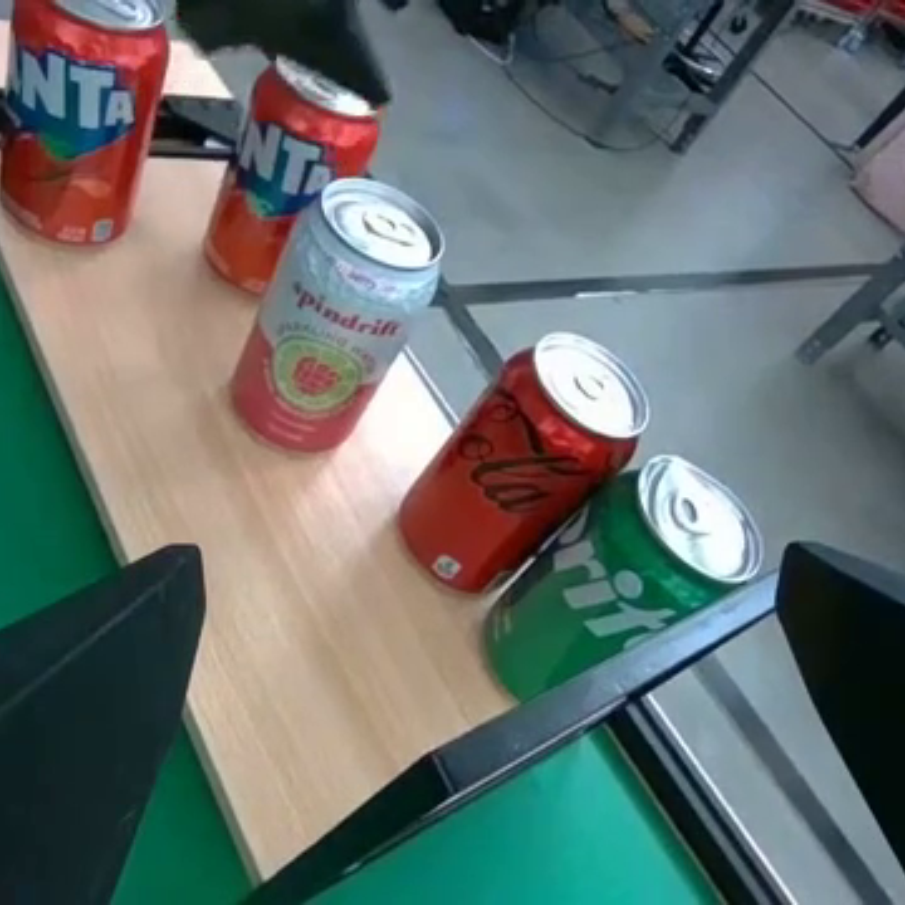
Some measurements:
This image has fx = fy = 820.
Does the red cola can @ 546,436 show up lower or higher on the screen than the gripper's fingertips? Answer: In the photo, the red cola can @ 546,436 appears higher than the gripper's fingertips.
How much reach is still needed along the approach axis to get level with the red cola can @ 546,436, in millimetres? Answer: The red cola can @ 546,436: 201 mm.
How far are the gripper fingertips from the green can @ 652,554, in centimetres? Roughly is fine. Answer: I estimate 20 cm.
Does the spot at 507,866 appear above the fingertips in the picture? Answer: No.
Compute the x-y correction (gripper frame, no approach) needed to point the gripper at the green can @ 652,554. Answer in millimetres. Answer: Go 68 mm right and 83 mm down.
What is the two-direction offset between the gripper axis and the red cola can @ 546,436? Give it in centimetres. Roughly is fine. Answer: Go 3 cm right and 5 cm down.
